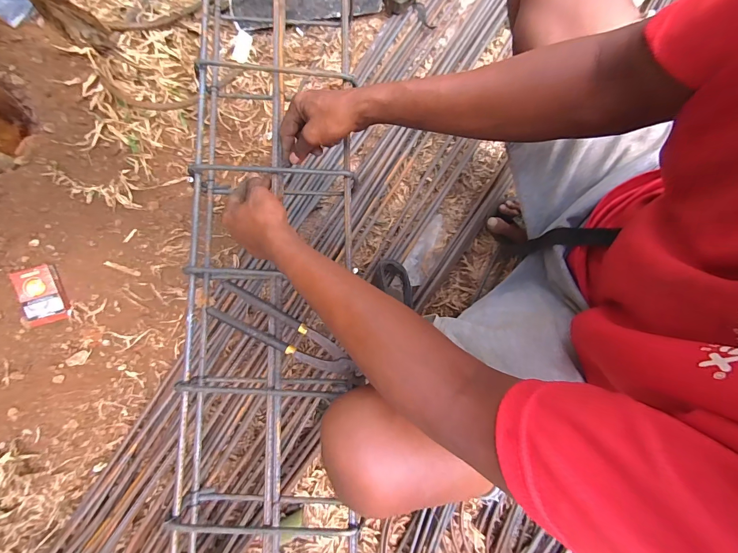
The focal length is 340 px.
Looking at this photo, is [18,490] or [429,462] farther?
[18,490]

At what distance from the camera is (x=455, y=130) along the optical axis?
40.0 cm

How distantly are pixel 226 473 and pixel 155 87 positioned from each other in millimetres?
794

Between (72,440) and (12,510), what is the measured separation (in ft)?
0.467

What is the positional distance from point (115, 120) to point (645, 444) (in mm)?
859

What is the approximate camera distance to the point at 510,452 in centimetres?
19.6

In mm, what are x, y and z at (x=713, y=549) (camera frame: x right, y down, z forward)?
(126, 100, 125)

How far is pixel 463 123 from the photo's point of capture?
1.271 ft

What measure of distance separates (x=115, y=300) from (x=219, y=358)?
0.216 metres

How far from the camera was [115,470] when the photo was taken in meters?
0.614

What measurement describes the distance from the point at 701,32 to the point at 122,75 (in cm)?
85.7

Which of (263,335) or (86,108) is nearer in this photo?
(263,335)

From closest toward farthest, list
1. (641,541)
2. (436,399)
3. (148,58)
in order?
(641,541) → (436,399) → (148,58)

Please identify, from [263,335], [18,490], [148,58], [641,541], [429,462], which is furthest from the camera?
[148,58]

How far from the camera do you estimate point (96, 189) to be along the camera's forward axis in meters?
0.628

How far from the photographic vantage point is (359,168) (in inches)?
31.08

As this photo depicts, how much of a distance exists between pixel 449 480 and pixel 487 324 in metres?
0.163

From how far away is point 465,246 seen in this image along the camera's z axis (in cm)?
75.7

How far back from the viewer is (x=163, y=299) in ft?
2.195

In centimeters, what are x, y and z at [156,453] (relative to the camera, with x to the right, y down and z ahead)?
(-39.3, 32.8, 63.1)

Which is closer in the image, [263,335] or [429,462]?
[429,462]

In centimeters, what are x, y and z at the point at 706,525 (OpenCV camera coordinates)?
(12.8, 9.4, 12.9)

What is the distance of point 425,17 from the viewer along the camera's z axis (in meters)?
0.880
